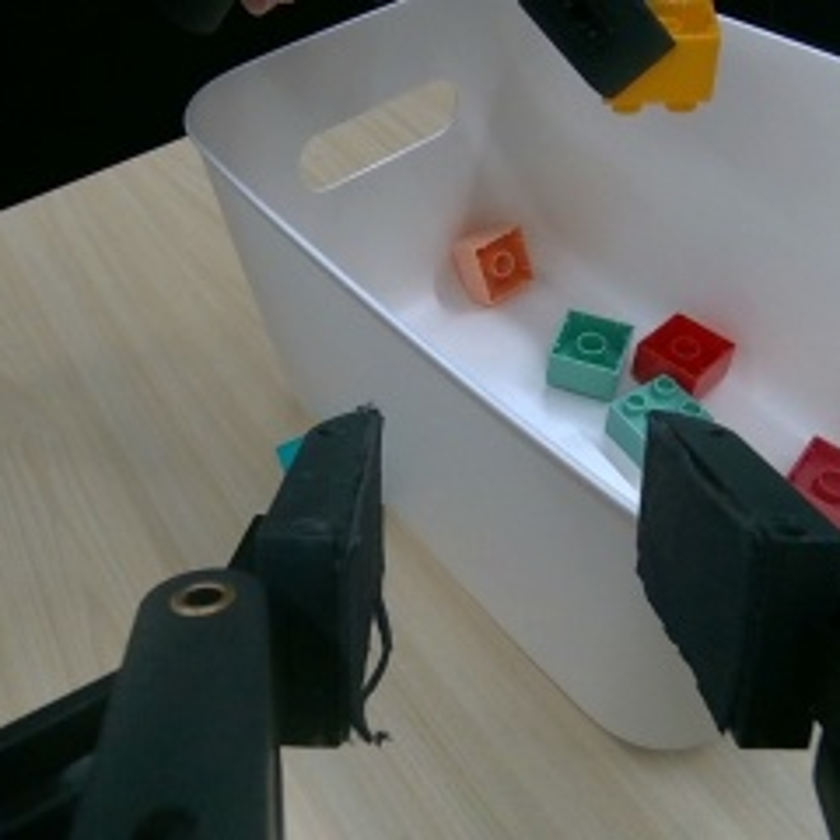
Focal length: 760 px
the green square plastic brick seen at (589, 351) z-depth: 14 inches
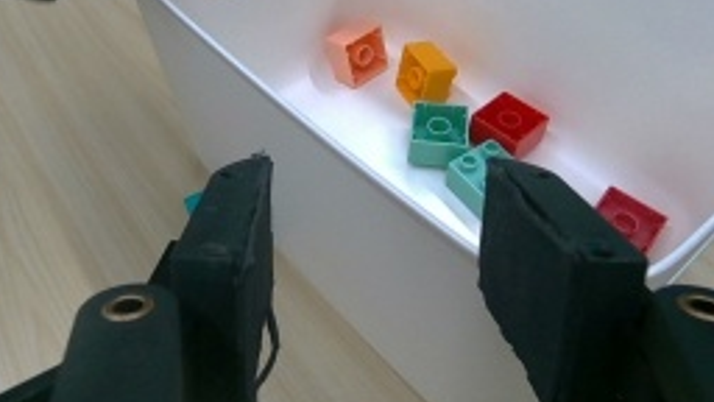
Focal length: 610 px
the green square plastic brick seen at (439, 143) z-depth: 13 inches
